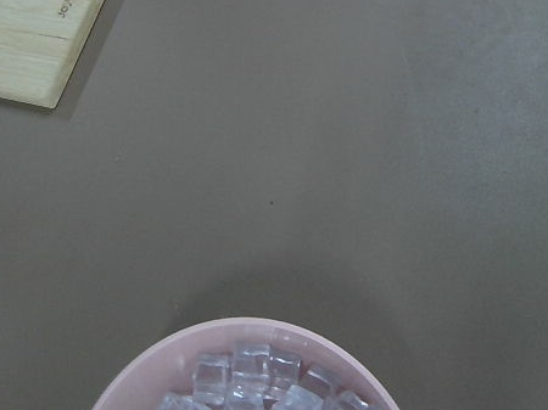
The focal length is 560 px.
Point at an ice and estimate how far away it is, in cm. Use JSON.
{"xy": [211, 376], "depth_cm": 34.9}
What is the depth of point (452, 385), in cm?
37.5
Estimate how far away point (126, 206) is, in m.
0.468
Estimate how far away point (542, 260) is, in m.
0.389
